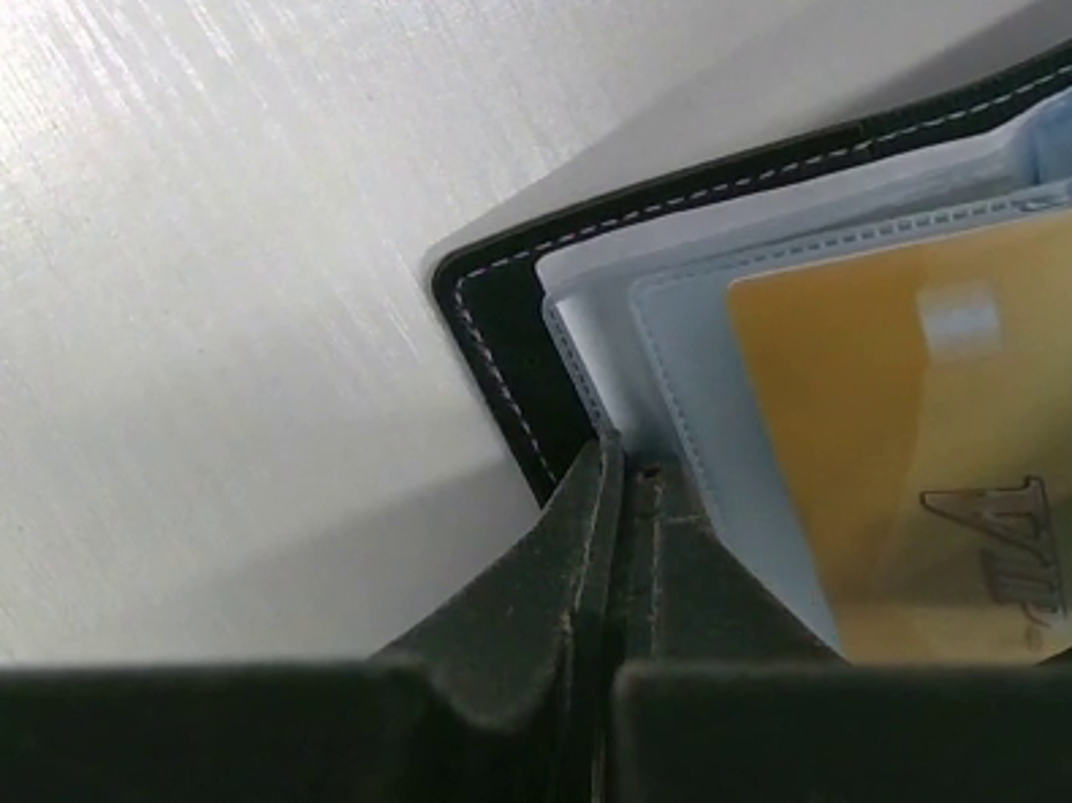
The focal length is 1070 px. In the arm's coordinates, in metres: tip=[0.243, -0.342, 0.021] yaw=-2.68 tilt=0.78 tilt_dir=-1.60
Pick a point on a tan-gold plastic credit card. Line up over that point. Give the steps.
Tan-gold plastic credit card: at (983, 440)
Where the gripper would land: (628, 464)
Offset right in the picture ≈ 0.031 m
Offset up in the picture ≈ 0.010 m
Picture right, in the arm's axes = (cos(yaw), sin(yaw)) = (cos(-2.68), sin(-2.68)) = (-0.895, -0.445)
Picture up, in the arm's axes = (-sin(yaw), cos(yaw)) = (0.445, -0.895)
Move = offset right · picture right + offset up · picture up = 0.031 · (-0.895, -0.445) + 0.010 · (0.445, -0.895) = (-0.023, -0.023) m
Target = tip + move = (0.243, -0.342) + (-0.023, -0.023) = (0.220, -0.365) m
Distance to move = √((-0.023)² + (-0.023)²) = 0.033 m
Lined up before the move (within 0.02 m)? 0.033 ≥ 0.02, so no
